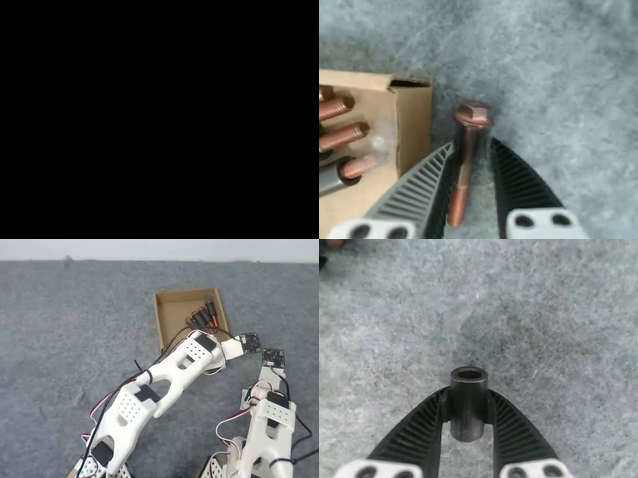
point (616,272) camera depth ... 0.130 m.
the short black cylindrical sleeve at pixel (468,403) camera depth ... 0.111 m.
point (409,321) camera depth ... 0.129 m.
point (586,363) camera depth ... 0.137 m.
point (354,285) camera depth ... 0.125 m.
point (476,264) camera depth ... 0.126 m.
